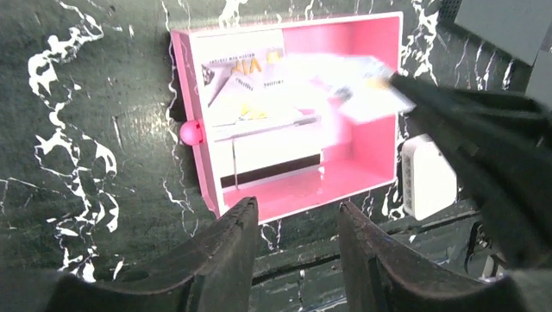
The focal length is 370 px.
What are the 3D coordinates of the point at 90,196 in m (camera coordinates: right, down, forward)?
(-0.150, 0.033, 0.311)

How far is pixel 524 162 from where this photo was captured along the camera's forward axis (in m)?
0.152

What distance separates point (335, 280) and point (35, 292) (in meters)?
0.463

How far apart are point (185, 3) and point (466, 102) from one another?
21.6 cm

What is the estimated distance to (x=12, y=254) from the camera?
302 mm

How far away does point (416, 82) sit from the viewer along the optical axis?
20.1cm

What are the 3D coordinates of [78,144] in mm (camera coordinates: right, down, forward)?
(-150, -9, 294)

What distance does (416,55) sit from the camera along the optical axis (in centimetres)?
39.7

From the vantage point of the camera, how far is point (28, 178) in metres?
0.288

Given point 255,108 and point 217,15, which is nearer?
point 217,15

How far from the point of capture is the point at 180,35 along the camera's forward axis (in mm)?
269

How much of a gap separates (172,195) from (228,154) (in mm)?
63

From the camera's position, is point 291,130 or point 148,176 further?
point 291,130

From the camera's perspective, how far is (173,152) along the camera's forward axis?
32.6 centimetres

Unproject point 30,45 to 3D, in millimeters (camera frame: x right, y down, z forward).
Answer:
(-165, -75, 262)

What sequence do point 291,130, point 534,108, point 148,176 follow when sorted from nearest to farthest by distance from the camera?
point 534,108 → point 148,176 → point 291,130

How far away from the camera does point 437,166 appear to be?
43.8 centimetres

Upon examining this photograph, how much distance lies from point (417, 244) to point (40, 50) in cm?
47.5

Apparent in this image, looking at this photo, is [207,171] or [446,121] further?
[207,171]

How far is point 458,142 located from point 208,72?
0.670 ft

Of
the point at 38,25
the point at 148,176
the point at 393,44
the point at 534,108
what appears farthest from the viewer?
the point at 148,176

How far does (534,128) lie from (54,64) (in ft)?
0.998

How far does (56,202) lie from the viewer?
0.990ft
